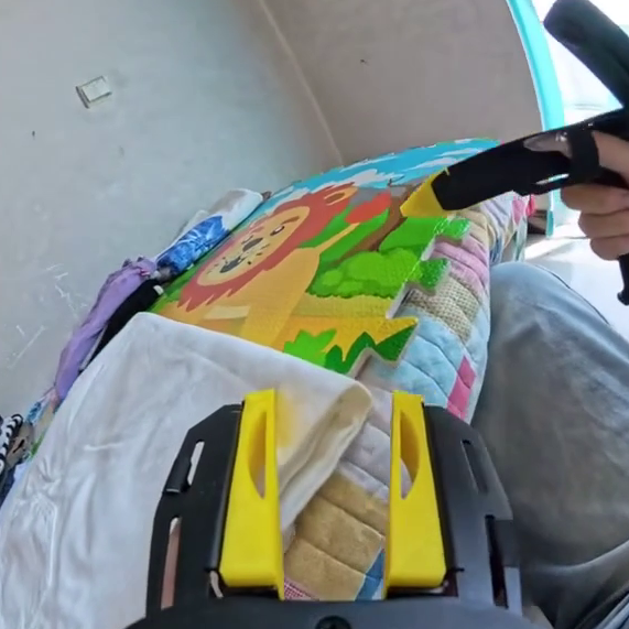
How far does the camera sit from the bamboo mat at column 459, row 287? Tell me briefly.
I can't tell, because I don't see any bamboo mat.
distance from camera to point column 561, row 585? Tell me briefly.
0.195 meters or so.
